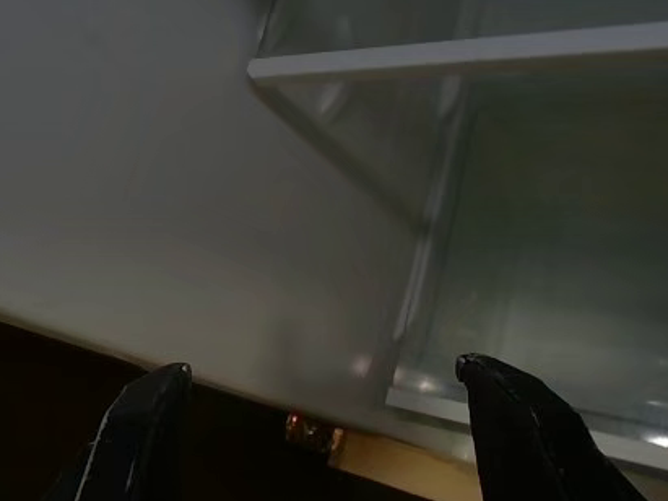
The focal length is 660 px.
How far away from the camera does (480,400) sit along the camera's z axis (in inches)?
4.03

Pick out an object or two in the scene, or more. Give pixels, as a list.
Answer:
- glass shelf [516, 44]

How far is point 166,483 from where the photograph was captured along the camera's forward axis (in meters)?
0.08

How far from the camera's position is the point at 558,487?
0.08m

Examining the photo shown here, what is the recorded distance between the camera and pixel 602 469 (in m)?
0.08

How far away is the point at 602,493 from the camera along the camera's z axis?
7.6 cm

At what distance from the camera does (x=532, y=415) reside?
8.8cm
